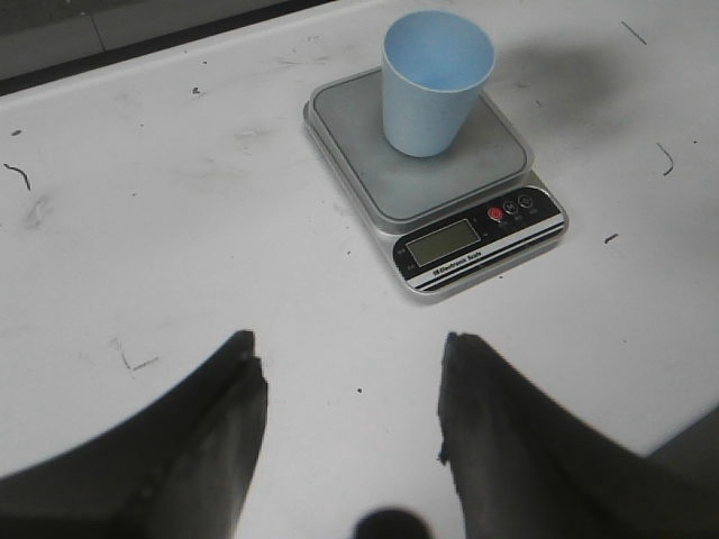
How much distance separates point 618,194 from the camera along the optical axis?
46.9 centimetres

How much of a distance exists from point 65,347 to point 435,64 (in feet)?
1.068

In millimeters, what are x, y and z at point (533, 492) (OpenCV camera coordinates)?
(24, 35, 78)

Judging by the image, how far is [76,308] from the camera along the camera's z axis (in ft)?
1.255

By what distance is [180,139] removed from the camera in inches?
18.17

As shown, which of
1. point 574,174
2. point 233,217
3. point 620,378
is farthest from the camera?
point 574,174

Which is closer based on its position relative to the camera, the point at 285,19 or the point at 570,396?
the point at 570,396

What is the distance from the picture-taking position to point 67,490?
0.064m

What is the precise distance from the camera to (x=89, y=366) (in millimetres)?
363

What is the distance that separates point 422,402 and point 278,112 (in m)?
0.275

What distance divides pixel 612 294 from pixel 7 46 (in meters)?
0.514

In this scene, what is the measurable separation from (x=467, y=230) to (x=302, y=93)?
0.202 m

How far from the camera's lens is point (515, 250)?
0.412 meters

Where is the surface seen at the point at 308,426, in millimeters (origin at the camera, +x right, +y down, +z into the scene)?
(-33, 117, 355)

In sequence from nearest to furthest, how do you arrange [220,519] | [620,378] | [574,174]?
[220,519] → [620,378] → [574,174]

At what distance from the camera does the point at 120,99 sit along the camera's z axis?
0.479 metres

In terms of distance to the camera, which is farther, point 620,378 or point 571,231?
point 571,231

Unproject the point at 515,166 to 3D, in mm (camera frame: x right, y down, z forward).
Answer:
(121, -61, 430)

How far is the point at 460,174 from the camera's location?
0.421 meters

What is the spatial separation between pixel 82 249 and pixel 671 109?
52.7cm

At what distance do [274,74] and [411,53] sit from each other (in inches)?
6.20

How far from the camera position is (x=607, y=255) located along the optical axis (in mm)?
438
